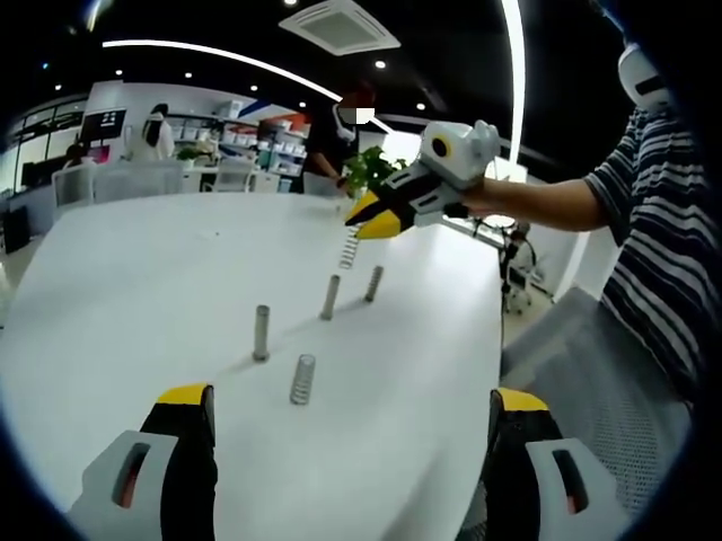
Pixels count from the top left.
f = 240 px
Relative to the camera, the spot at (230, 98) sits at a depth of 3.3 m.
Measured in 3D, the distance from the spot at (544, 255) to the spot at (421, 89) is 3.8 m.
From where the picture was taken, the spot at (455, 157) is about 0.2 m away.
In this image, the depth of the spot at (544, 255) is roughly 3.6 m.
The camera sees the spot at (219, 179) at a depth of 2.3 m.
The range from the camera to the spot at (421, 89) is 3.0 m.
